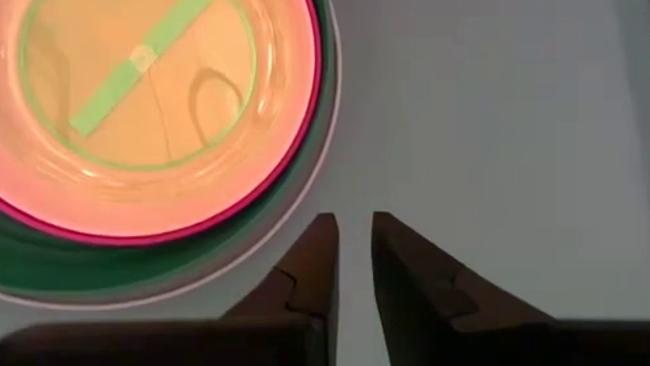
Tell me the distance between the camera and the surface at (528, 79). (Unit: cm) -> about 29.7 cm
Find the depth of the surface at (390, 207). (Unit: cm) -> about 27.1 cm
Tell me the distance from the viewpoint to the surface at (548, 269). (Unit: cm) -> about 29.2 cm
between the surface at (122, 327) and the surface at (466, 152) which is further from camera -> the surface at (466, 152)
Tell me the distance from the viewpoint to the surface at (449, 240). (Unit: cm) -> about 27.8 cm
